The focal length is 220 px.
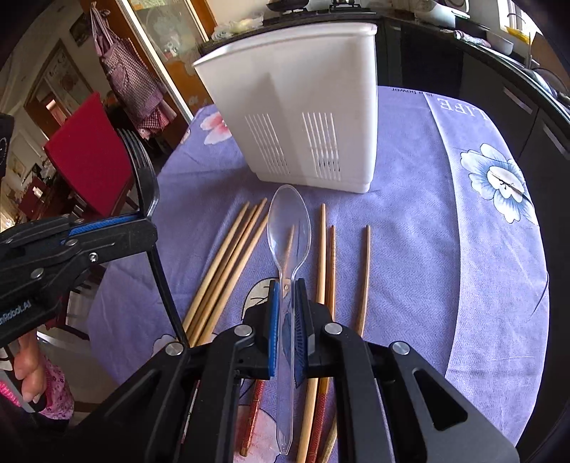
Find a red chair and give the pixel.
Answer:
(86, 157)

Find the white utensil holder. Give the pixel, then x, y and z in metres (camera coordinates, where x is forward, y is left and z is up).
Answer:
[303,107], at (0.134, -0.014, 0.088)

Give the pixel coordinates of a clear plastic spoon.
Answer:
[289, 228]

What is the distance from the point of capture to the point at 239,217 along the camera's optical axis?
227 mm

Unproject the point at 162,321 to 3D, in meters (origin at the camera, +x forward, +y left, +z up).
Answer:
(0.193, 0.127, -0.090)

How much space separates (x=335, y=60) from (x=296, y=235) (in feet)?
0.382

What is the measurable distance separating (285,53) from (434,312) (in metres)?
0.209

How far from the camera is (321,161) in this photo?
0.179 metres

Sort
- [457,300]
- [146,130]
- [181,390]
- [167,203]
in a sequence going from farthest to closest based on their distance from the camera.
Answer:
[146,130], [167,203], [457,300], [181,390]

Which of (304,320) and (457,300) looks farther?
(457,300)

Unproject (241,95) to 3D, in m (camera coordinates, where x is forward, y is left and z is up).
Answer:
(0.139, 0.031, 0.105)

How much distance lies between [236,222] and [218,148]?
167 mm

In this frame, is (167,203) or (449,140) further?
(167,203)

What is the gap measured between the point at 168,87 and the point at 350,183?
44.98 inches

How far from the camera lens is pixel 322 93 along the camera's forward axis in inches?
4.65

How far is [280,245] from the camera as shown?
148mm

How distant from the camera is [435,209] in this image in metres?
0.175

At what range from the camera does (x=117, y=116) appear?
133.7cm

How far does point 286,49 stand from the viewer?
9.5 cm

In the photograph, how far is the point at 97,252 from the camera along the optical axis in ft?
0.226
